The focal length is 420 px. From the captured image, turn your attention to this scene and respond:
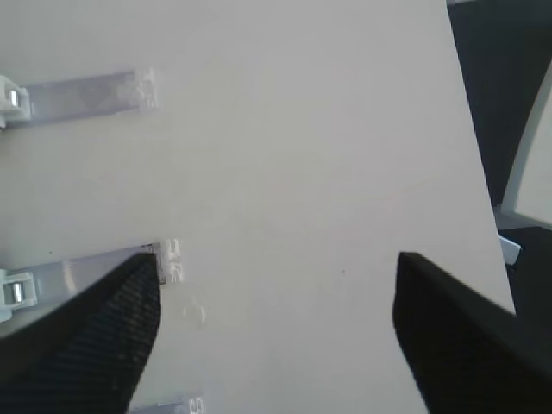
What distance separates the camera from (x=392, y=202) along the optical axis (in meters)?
0.37

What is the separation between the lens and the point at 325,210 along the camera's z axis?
362 mm

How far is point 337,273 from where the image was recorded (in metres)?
0.36

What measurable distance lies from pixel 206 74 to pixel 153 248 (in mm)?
155

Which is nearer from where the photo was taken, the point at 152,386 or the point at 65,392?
the point at 65,392

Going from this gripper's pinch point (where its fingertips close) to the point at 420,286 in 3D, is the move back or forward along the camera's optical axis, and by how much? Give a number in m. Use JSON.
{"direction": "back", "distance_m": 0.019}

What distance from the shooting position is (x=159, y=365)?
34.1 cm

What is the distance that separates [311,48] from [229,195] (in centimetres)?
14.8

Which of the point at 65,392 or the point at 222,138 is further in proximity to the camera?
the point at 222,138

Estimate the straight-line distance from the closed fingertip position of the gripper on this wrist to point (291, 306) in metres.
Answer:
0.24

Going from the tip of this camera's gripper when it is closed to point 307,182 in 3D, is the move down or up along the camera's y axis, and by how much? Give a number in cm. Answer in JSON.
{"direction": "up", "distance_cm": 3.5}

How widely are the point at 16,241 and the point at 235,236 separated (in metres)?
0.17

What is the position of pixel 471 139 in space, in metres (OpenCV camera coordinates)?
(0.171, -0.048, 0.375)

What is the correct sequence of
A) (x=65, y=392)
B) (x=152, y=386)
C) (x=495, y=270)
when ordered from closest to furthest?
(x=65, y=392) < (x=152, y=386) < (x=495, y=270)

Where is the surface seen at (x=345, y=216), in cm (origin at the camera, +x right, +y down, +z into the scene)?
(5.8, 2.0, 36.3)

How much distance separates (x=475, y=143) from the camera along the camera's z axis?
0.38m

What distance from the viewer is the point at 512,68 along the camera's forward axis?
3.196 feet

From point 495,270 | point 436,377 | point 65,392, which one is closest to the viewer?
point 65,392

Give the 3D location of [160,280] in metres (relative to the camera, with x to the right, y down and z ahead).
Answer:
(-0.096, 0.071, 0.347)

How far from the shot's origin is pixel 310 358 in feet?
1.15

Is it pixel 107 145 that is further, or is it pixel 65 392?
pixel 107 145

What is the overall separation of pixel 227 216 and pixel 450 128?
211 millimetres

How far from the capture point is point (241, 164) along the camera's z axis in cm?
36.0

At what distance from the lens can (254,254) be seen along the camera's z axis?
1.163 feet

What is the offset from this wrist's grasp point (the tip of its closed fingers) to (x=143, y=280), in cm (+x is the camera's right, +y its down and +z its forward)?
(-3.4, -0.3, -1.5)

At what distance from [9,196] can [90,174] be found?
0.214 ft

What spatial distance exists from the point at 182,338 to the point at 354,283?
149 mm
